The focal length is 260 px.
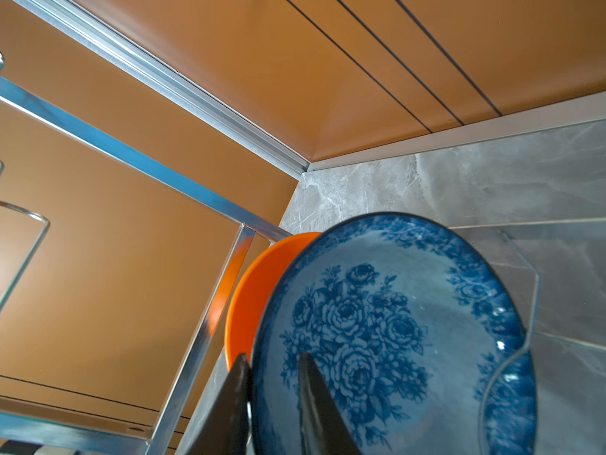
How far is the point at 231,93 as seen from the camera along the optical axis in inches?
18.25

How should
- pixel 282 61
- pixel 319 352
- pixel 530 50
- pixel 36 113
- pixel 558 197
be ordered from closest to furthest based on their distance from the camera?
pixel 319 352 → pixel 36 113 → pixel 558 197 → pixel 530 50 → pixel 282 61

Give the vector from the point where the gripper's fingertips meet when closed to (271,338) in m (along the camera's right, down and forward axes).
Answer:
(0.000, -0.009, 0.002)

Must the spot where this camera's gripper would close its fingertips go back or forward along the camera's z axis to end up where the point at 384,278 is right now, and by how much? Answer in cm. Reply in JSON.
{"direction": "forward", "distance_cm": 4.1}

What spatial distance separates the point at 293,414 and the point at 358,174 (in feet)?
1.06

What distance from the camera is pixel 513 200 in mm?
200

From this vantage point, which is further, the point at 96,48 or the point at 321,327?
the point at 96,48

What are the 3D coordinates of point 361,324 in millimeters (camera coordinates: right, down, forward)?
(28, 46, 134)

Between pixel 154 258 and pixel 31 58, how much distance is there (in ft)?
1.34

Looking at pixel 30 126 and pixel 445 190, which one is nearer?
pixel 445 190

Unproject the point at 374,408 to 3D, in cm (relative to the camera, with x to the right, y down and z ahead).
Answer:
(3.3, 8.0, 12.9)

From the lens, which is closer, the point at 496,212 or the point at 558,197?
the point at 558,197

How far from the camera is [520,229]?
0.19m

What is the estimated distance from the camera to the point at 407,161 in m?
0.31

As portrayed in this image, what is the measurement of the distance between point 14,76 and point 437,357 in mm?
713

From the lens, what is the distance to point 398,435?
0.13 metres

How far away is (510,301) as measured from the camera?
12.0cm

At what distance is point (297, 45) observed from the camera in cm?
28.7

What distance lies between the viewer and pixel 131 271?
0.51 m

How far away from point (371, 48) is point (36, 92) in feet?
1.91

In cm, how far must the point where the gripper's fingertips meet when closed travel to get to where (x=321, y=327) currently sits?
3.3

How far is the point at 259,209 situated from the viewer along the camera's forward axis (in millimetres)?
610

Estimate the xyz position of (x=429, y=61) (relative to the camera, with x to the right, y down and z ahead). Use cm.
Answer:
(11.2, -13.9, 24.0)

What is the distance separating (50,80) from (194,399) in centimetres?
69.5

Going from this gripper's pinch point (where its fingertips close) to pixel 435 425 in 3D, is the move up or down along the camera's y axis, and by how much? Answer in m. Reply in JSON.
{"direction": "down", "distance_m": 0.037}

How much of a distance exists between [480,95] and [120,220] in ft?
1.97

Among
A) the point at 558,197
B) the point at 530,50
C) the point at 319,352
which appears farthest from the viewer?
the point at 530,50
